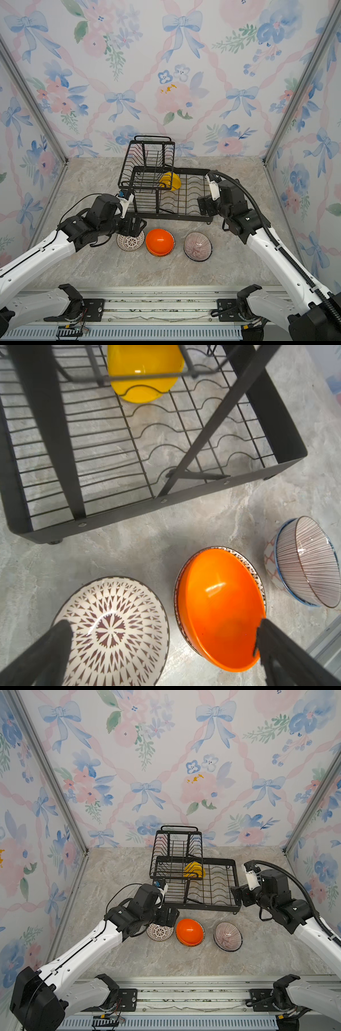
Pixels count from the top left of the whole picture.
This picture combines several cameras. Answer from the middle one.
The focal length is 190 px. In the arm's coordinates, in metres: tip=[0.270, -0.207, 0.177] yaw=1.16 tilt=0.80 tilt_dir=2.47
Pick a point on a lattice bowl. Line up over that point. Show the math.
Lattice bowl: at (114, 628)
Spot straight below the gripper: (131, 602)
Error right in the picture ≈ -0.018 m
Error up in the picture ≈ -0.027 m
Picture right, in the arm's axes = (cos(yaw), sin(yaw)) = (cos(1.16), sin(1.16)) = (0.399, 0.917)
Picture up, in the arm's axes = (-sin(yaw), cos(yaw)) = (-0.917, 0.399)
Move = error right * picture right + error up * picture up = -0.018 * (0.399, 0.917) + (-0.027) * (-0.917, 0.399) = (0.018, -0.027) m
Goal = tip + move = (0.270, -0.207) + (0.018, -0.027) = (0.288, -0.234) m
Distance to move = sqrt(0.018^2 + (-0.027)^2) = 0.032 m
Lined up before the move (within 0.02 m)? 0.032 >= 0.02, so no
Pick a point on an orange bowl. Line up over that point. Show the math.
Orange bowl: at (218, 611)
Spot straight below the gripper: (131, 602)
Error right in the picture ≈ 0.101 m
Error up in the picture ≈ -0.009 m
Picture right, in the arm's axes = (cos(yaw), sin(yaw)) = (cos(1.16), sin(1.16)) = (0.399, 0.917)
Picture up, in the arm's axes = (-sin(yaw), cos(yaw)) = (-0.917, 0.399)
Move = error right * picture right + error up * picture up = 0.101 * (0.399, 0.917) + (-0.009) * (-0.917, 0.399) = (0.049, 0.089) m
Goal = tip + move = (0.270, -0.207) + (0.049, 0.089) = (0.319, -0.118) m
Distance to move = sqrt(0.049^2 + 0.089^2) = 0.102 m
Lined up before the move (within 0.02 m)? 0.102 >= 0.02, so no
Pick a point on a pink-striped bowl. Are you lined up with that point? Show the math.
Pink-striped bowl: at (310, 560)
Spot straight below the gripper: (131, 602)
Error right in the picture ≈ 0.279 m
Error up in the picture ≈ 0.052 m
Picture right, in the arm's axes = (cos(yaw), sin(yaw)) = (cos(1.16), sin(1.16)) = (0.399, 0.917)
Picture up, in the arm's axes = (-sin(yaw), cos(yaw)) = (-0.917, 0.399)
Move = error right * picture right + error up * picture up = 0.279 * (0.399, 0.917) + 0.052 * (-0.917, 0.399) = (0.064, 0.277) m
Goal = tip + move = (0.270, -0.207) + (0.064, 0.277) = (0.334, 0.070) m
Distance to move = sqrt(0.064^2 + 0.277^2) = 0.284 m
Lined up (within 0.02 m)? 0.284 >= 0.02, so no
